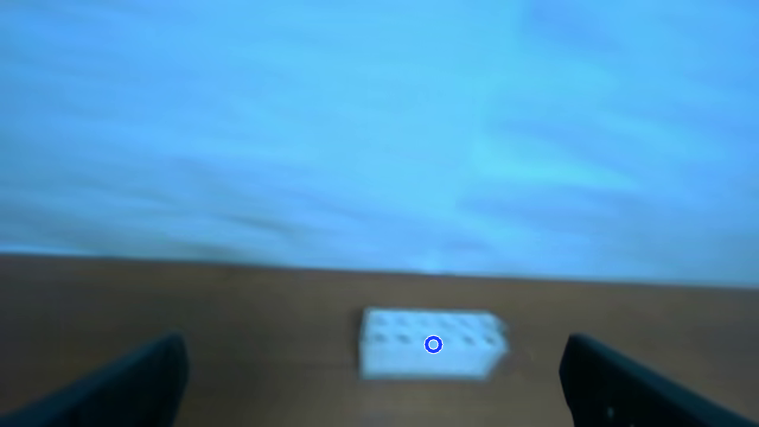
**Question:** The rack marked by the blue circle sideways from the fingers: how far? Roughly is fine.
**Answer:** right by 3 inches

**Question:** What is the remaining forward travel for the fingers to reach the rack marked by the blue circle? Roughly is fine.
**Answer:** 12 inches

